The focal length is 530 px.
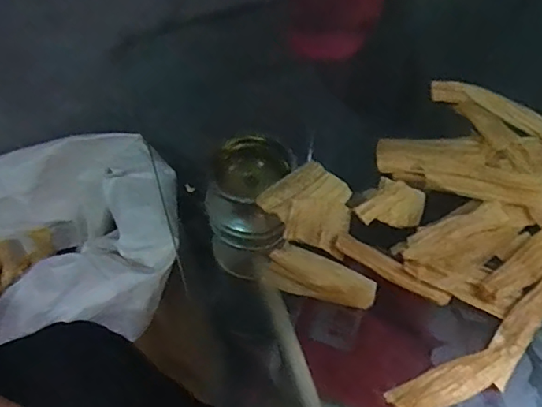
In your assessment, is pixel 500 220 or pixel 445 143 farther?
pixel 445 143

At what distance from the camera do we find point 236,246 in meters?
0.472

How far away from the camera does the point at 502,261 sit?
1.212 ft

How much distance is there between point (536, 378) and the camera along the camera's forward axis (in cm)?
33.3

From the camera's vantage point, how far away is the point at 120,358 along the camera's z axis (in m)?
0.461

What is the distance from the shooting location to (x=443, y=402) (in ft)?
1.031

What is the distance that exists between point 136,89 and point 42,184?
0.147 m

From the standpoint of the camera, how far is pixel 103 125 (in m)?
0.593

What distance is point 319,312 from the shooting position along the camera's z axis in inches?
24.13

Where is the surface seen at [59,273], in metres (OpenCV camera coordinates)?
(-0.184, 0.061, 0.446)

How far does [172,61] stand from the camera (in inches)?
22.93

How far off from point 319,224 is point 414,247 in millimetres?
67

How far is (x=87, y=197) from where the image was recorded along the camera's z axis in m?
0.595

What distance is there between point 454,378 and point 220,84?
1.352 ft

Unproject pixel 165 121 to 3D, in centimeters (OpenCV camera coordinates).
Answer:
(-12.7, -9.8, 62.7)

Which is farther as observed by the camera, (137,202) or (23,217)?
(23,217)

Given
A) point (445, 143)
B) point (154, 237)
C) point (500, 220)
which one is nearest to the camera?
point (500, 220)

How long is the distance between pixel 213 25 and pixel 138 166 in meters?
0.171

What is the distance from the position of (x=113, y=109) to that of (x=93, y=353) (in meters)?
0.278

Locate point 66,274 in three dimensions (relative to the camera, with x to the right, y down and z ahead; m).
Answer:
(-0.178, 0.062, 0.446)

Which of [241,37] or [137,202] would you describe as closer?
[137,202]

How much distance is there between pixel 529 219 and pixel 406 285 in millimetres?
105

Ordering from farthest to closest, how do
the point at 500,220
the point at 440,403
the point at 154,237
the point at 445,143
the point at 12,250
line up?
the point at 12,250, the point at 154,237, the point at 445,143, the point at 500,220, the point at 440,403
